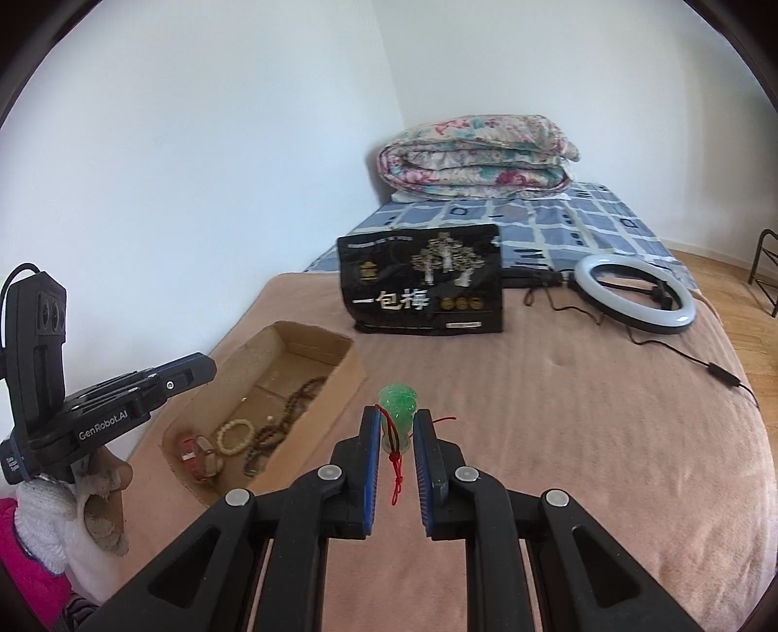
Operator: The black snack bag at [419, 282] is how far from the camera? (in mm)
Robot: 412
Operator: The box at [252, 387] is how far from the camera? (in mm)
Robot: 413
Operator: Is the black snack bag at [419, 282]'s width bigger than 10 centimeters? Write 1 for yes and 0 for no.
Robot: 1
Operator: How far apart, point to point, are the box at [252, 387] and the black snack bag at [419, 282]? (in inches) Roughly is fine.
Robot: 11
